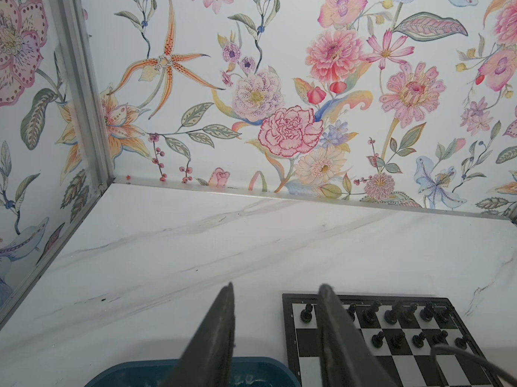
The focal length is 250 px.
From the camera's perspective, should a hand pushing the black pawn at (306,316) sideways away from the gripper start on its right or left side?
left
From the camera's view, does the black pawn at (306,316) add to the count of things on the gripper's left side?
no
